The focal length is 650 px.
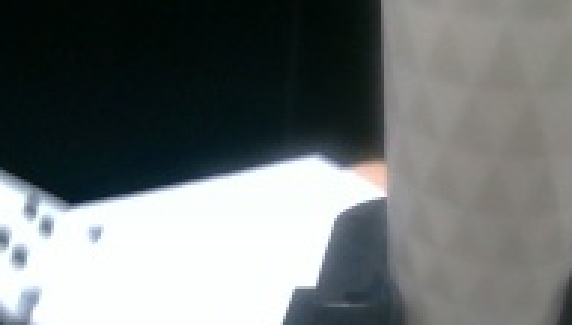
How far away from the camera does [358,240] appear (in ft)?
0.30

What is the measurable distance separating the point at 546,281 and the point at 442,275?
0.042 ft

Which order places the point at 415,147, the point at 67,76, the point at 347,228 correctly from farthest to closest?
1. the point at 67,76
2. the point at 347,228
3. the point at 415,147

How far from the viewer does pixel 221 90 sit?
1.29m

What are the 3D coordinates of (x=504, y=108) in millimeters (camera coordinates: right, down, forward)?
(22, -6, 64)

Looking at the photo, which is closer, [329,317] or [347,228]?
[329,317]

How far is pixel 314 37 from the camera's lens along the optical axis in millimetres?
1418

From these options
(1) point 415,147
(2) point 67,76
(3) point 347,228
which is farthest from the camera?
(2) point 67,76

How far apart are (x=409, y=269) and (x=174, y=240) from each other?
42.4cm

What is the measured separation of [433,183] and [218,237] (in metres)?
0.44

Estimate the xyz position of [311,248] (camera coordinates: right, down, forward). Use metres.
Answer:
(0.020, 0.065, 0.486)

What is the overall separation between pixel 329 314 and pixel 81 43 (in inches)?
42.31

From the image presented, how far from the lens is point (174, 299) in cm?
41.9

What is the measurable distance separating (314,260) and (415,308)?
0.40 metres

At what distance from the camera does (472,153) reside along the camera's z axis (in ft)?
0.22

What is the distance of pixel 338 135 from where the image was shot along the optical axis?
1.55 meters

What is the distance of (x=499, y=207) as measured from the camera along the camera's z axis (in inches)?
2.68

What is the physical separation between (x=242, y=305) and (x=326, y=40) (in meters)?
1.10

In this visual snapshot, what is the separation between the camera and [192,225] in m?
0.51

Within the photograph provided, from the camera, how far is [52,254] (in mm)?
216

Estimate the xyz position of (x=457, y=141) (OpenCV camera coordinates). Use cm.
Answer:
(1.8, -0.2, 6.7)
